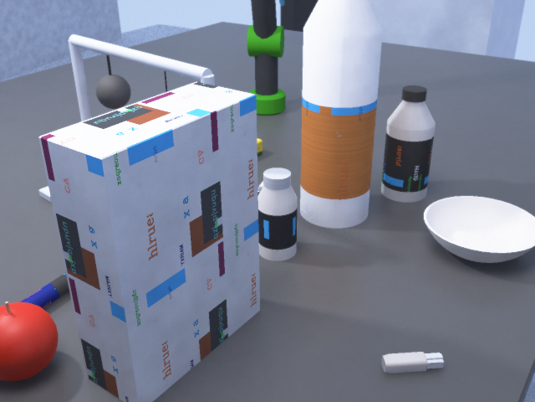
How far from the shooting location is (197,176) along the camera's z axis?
0.451m

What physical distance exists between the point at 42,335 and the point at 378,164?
56.6 cm

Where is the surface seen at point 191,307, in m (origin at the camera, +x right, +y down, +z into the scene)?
(-0.063, 0.089, 0.491)

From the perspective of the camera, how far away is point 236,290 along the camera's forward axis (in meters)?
0.541

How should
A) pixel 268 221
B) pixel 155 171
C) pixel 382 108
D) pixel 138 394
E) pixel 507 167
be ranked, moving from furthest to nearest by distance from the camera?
1. pixel 382 108
2. pixel 507 167
3. pixel 268 221
4. pixel 138 394
5. pixel 155 171

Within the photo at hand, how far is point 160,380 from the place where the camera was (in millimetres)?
482

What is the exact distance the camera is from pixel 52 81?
1.308 meters

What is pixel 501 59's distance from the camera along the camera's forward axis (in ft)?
4.726

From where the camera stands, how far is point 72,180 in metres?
0.400

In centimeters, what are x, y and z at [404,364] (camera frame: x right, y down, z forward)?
(11.7, 13.9, 50.3)

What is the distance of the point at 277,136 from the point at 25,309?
0.591 m

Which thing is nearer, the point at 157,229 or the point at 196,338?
the point at 157,229

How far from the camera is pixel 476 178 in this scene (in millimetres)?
850

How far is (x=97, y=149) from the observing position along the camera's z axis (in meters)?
0.382

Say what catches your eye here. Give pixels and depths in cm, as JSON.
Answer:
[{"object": "bottle", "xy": [277, 216], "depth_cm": 63.8}]

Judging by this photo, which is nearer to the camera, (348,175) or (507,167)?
(348,175)

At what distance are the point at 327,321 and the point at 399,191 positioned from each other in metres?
0.274

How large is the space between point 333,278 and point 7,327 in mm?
323
